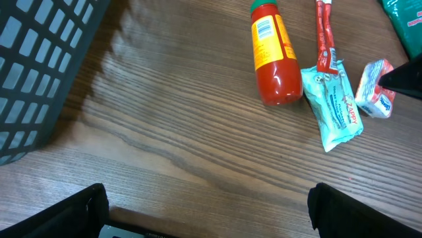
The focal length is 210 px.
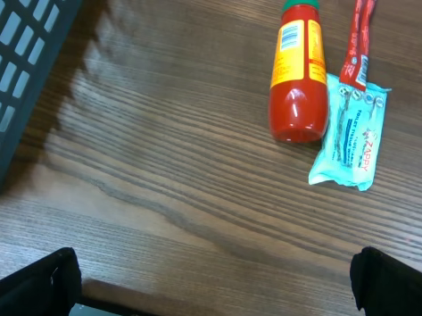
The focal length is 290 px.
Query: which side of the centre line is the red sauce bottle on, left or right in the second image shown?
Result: right
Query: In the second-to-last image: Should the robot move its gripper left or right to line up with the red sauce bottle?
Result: right
